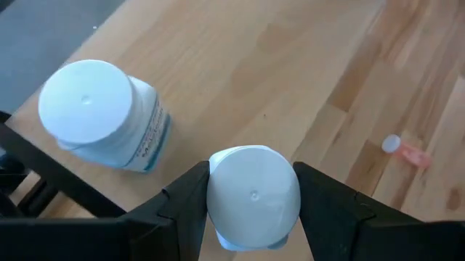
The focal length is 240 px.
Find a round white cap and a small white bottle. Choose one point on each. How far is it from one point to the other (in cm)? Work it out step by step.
Round white cap: pixel (86, 97), depth ≈ 10.1 cm
Small white bottle: pixel (104, 116), depth ≈ 10.0 cm
Difference across the image ≈ 1.2 cm
Depth difference = 10.1 − 10.0 = 0.1 cm
Straight-line distance = √(difference across the image² + depth difference²) = √(1.2² + 0.1²) = 1.2 cm
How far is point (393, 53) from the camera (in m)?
0.396
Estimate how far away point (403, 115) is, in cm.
37.2
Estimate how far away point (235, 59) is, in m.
0.204
